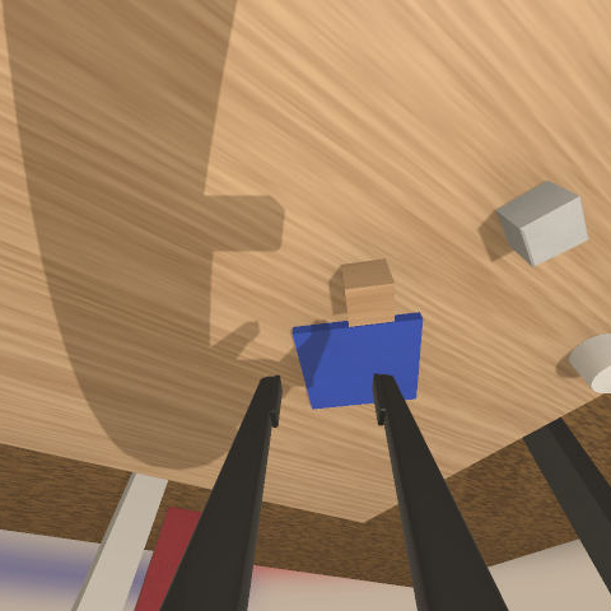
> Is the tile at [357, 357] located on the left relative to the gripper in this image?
No.
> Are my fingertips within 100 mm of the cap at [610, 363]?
No.
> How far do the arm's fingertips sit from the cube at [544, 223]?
About 132 mm.
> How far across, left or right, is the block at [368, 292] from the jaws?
Right by 24 mm.
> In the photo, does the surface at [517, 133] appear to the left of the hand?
No.
